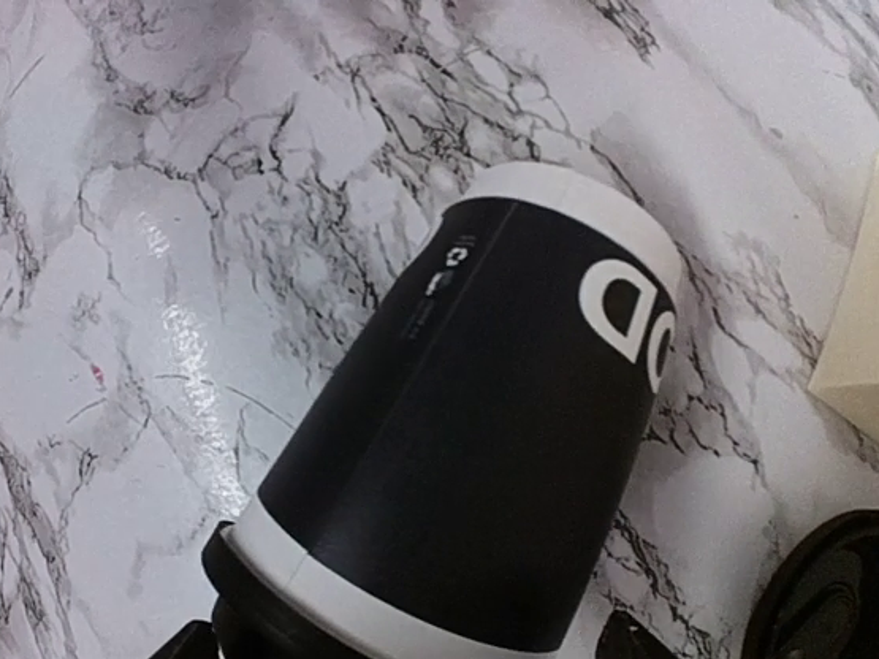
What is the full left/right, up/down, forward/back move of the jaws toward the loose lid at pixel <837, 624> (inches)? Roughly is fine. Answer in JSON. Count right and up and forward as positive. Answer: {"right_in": 6, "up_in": -2, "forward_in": 1}
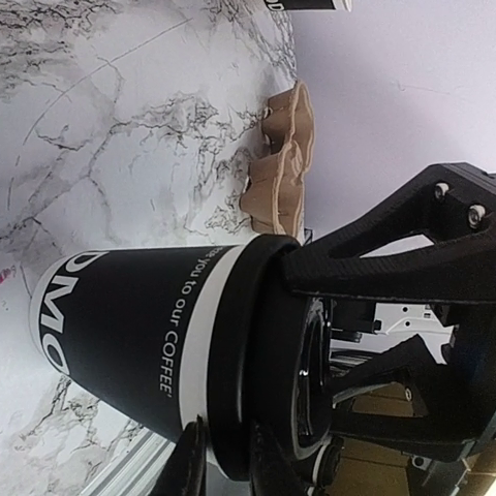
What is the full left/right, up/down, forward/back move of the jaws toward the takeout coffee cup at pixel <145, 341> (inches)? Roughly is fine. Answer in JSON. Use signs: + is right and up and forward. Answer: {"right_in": -1, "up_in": 1, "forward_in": 1}
